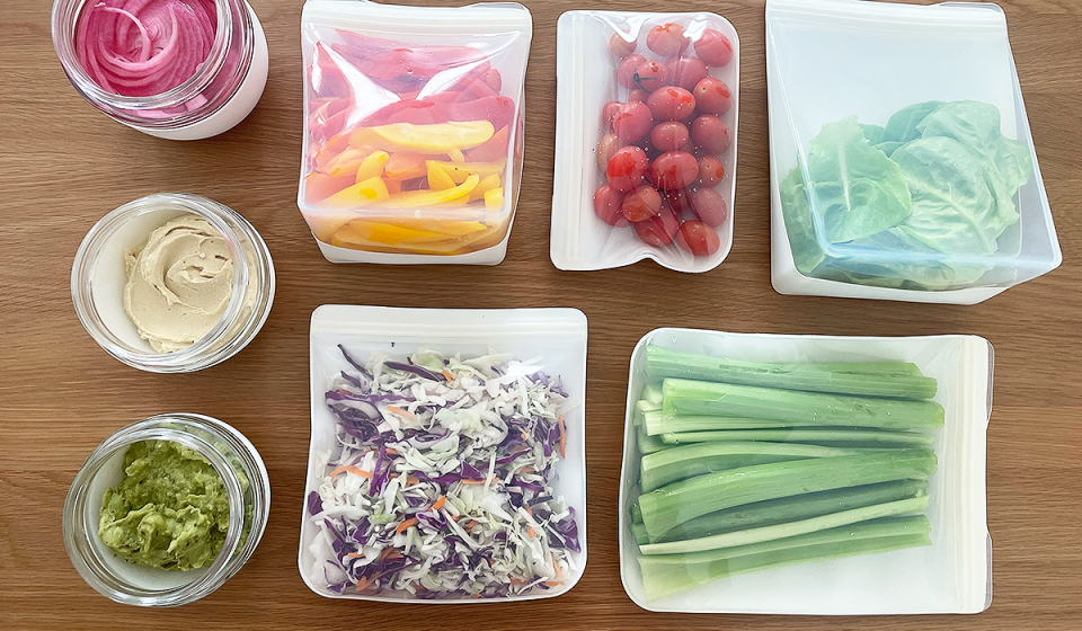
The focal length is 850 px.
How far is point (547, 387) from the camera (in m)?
0.505
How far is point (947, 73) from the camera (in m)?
0.514
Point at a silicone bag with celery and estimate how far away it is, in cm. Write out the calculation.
Location: (778, 461)
Endpoints: (632, 505), (943, 414)
Apparent size = √((943 − 632)² + (505 − 414)²) = 324 px
Real size ≈ 19.2 cm
Depth = focal length × real size ÷ apparent size = 850 × 19.2 ÷ 324 = 50.4 cm
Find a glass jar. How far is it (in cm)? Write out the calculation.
Location: (111, 473)
Endpoints: (77, 568), (257, 453)
Apparent size = √((257 − 77)² + (568 − 453)²) = 214 px
Real size ≈ 11.7 cm
Depth = focal length × real size ÷ apparent size = 850 × 11.7 ÷ 214 = 46.5 cm
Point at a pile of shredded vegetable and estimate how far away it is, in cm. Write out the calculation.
Location: (443, 480)
Endpoints: (310, 518), (565, 444)
Apparent size = √((565 − 310)² + (518 − 444)²) = 266 px
Real size ≈ 15.1 cm
Depth = focal length × real size ÷ apparent size = 850 × 15.1 ÷ 266 = 48.3 cm
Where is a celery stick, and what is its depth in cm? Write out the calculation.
Location: (795, 374)
Endpoints: (646, 363), (934, 385)
Apparent size = √((934 − 646)² + (385 − 363)²) = 289 px
Real size ≈ 17.3 cm
Depth = focal length × real size ÷ apparent size = 850 × 17.3 ÷ 289 = 50.9 cm
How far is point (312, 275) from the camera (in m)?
0.525
